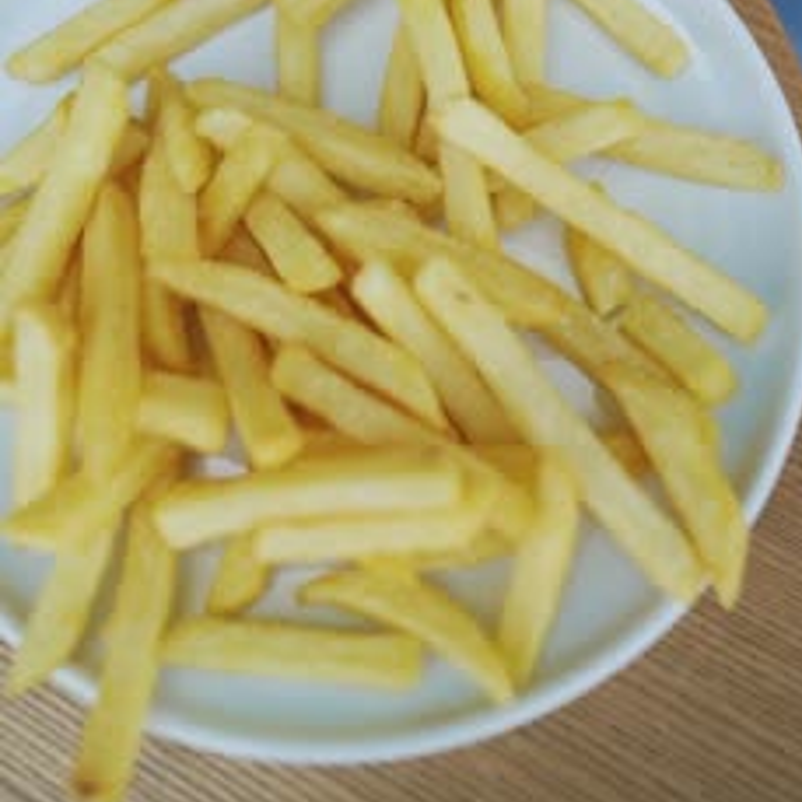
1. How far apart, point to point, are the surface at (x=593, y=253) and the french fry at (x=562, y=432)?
A straight line from the surface at (x=593, y=253) to the french fry at (x=562, y=432) would be 2.0 in long.
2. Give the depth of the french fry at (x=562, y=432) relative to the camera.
The french fry at (x=562, y=432) is at a depth of 18.6 in.
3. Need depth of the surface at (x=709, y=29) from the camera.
From the lens, the surface at (x=709, y=29) is about 21.6 in away.
